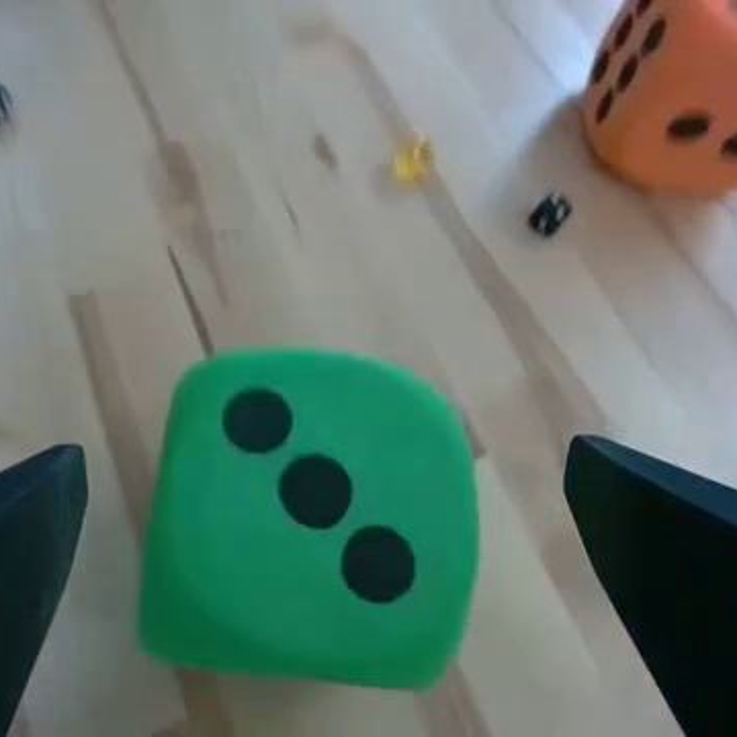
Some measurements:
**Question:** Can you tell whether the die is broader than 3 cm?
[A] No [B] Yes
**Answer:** B

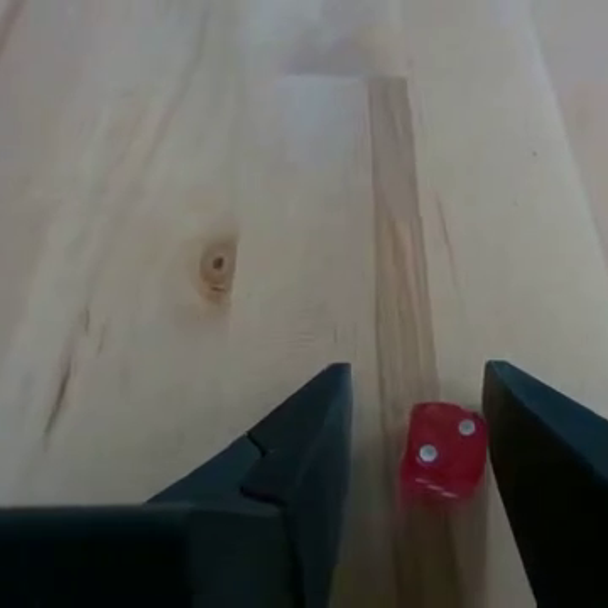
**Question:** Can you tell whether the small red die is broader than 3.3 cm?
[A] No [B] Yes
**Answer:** A

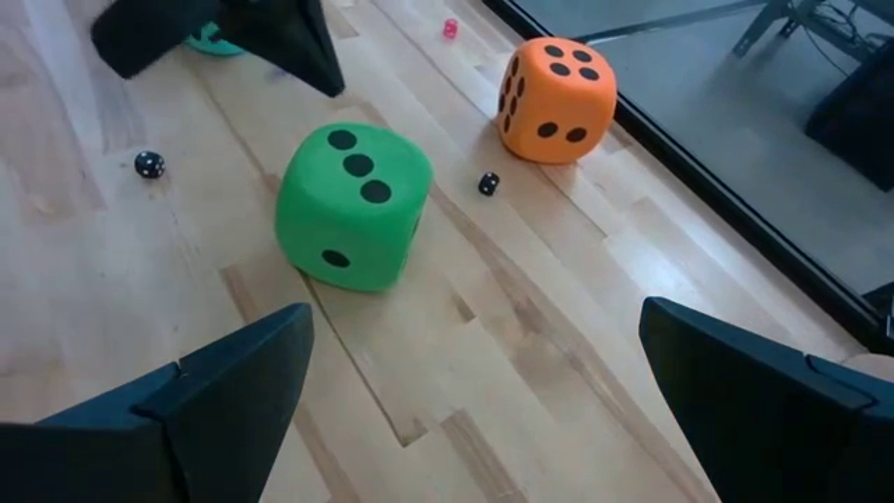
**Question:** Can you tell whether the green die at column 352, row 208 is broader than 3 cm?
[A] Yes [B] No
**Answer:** A

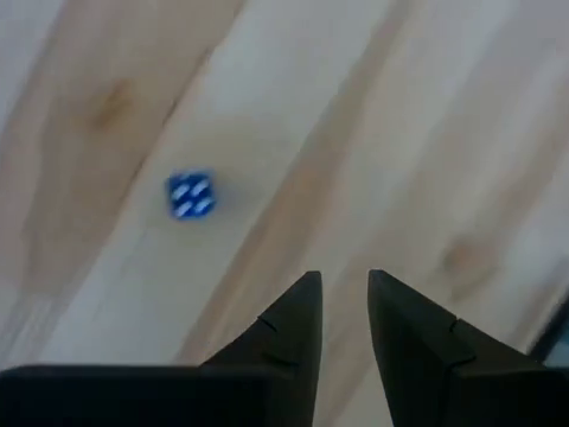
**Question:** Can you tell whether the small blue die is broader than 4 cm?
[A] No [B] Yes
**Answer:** A

